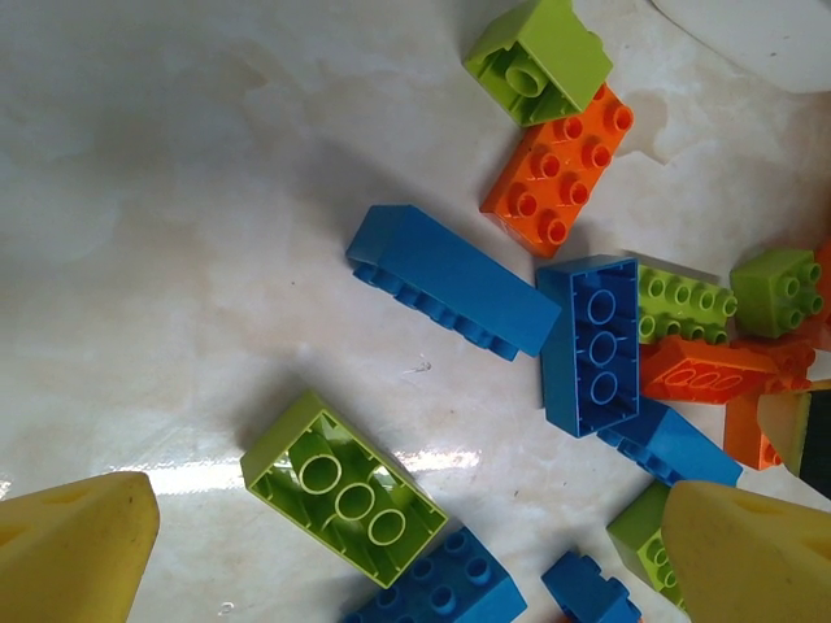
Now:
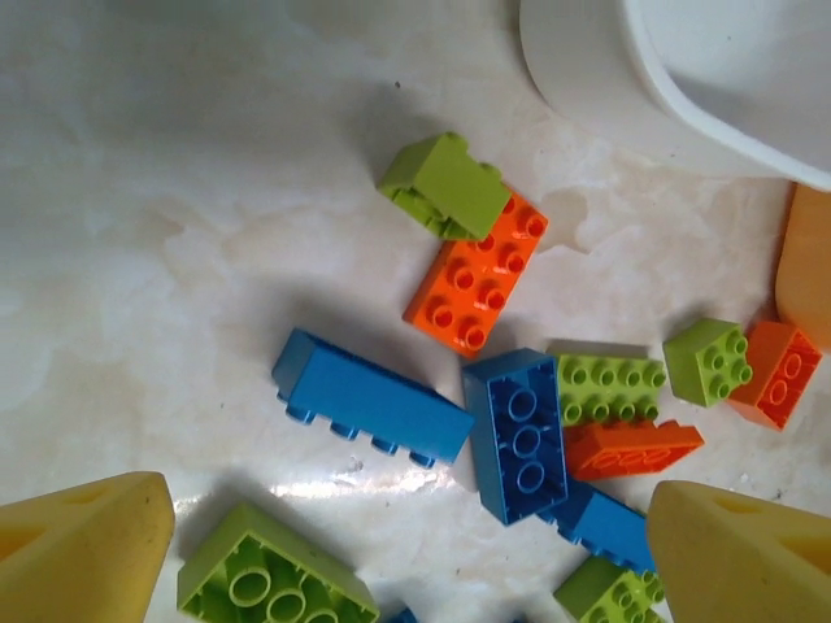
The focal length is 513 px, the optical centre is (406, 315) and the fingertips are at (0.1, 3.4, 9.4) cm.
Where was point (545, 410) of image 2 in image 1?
[622, 318]
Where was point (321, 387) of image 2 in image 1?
[413, 252]
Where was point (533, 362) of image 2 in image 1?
[614, 262]
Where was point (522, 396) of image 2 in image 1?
[602, 298]
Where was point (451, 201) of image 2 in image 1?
[553, 63]
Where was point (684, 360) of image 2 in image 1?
[754, 287]
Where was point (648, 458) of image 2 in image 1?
[718, 384]
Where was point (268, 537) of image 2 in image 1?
[341, 422]
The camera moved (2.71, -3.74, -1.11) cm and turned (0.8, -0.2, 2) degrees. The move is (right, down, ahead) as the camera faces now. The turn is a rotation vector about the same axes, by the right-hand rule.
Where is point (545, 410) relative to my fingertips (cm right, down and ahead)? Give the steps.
Same point in image 1: (622, 318)
Lens distortion: small
Without the rotation = (622, 318) rotated by (-0.8, 0.2, -2) degrees = (624, 318)
Disparity in y = 318 - 410 = -92 px
Pixels from centre = 318 - 315 = 3 px
Depth = (focal length × move down - pixels from centre × move ahead) / disparity = (513 × (-3.74) - 3 × (-1.11)) / (-92) = (-1918.62 - (-3.33)) / (-92) = -1915.29 / (-92) = 20.8 cm
Right of the camera = (x - centre x) × depth / focal length = (545 - 406) × 20.8 / 513 = 5.6 cm
Down from the camera = (y - centre y) × depth / focal length = (410 - 315) × 20.8 / 513 = 3.9 cm
From the fingertips = (right, down, depth) - fingertips = (5.6, 3.9, 20.8) - (0.1, 3.4, 9.4) = (5.5, 0.5, 11.4) cm
Between the fingers? no
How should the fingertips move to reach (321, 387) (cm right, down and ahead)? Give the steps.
Same point in image 1: (413, 252)
Lens distortion: small
Without the rotation = (413, 252) rotated by (-0.8, 0.2, -2) degrees = (413, 259)
Disparity in y = 259 - 387 = -128 px
Pixels from centre = 259 - 315 = -56 px
Depth = (focal length × move down - pixels from centre × move ahead) / disparity = (513 × (-3.74) - (-56) × (-1.11)) / (-128) = (-1918.62 - 62.16) / (-128) = -1980.78 / (-128) = 15.5 cm
Right of the camera = (x - centre x) × depth / focal length = (321 - 406) × 15.5 / 513 = -2.6 cm
Down from the camera = (y - centre y) × depth / focal length = (387 - 315) × 15.5 / 513 = 2.2 cm
From the fingertips = (right, down, depth) - fingertips = (-2.6, 2.2, 15.5) - (0.1, 3.4, 9.4) = (-2.7, -1.2, 6.1) cm
Between the fingers? no
